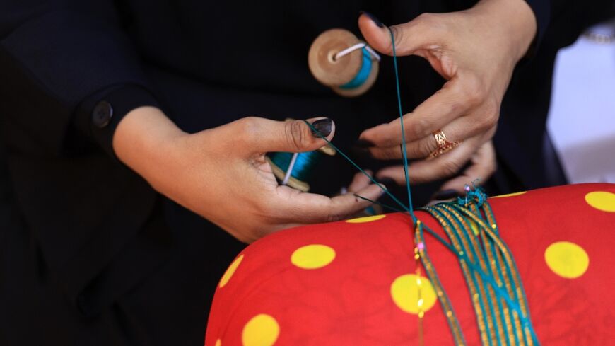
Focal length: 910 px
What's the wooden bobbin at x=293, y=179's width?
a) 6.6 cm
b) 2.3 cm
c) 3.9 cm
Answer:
c)
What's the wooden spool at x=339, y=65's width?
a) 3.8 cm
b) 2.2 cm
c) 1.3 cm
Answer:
a)
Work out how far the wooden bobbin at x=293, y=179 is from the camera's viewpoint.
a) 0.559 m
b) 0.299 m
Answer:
a)
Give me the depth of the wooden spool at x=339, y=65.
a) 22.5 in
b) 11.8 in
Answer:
a)
